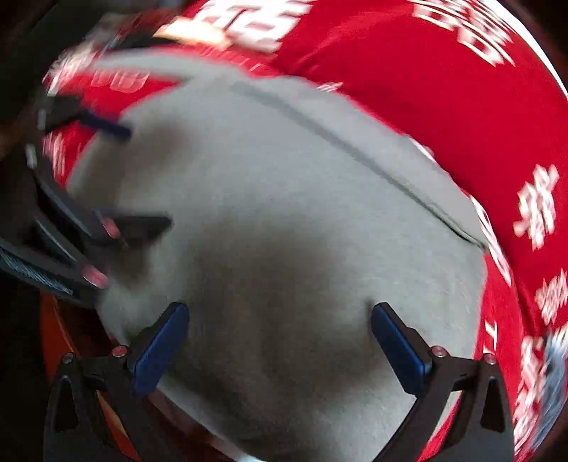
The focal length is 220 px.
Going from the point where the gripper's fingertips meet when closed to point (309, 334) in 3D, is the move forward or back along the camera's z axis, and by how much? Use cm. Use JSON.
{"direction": "back", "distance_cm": 2.5}

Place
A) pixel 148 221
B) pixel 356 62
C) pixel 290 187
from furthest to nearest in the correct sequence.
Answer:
pixel 356 62 > pixel 290 187 > pixel 148 221

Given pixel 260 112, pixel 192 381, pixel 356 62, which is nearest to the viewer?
pixel 192 381

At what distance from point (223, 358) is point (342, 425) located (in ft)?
0.241

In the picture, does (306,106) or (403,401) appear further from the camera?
(306,106)

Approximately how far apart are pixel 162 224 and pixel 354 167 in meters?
0.151

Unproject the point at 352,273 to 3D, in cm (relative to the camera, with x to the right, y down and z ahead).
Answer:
(4.3, 1.8, 12.3)

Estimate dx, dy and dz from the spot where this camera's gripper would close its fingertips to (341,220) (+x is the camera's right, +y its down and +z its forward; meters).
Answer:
(0.040, -0.051, 0.010)

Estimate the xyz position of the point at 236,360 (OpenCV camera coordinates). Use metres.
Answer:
(-0.020, 0.056, 0.092)

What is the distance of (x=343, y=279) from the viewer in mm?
120

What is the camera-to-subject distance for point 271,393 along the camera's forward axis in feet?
0.284

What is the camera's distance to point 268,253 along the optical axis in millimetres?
120

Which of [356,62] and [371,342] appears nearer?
[371,342]

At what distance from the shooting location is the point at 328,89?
1.252ft

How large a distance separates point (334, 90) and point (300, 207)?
40.7 centimetres

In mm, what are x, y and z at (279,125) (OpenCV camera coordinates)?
(0, -104, 175)

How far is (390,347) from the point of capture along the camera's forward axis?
0.083 meters

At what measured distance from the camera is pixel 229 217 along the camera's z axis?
12.4 cm

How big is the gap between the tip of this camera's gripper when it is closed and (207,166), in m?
0.101

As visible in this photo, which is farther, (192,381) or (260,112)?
(260,112)

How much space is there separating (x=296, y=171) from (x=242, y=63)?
406mm

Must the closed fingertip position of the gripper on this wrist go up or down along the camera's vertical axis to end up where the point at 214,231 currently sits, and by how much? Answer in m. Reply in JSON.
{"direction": "up", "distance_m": 0.043}

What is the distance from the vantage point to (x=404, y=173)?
184 mm

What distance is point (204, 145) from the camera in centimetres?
14.5

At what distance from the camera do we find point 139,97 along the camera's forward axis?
0.204 metres

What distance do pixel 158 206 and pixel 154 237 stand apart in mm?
20

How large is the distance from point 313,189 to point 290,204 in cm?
2.3
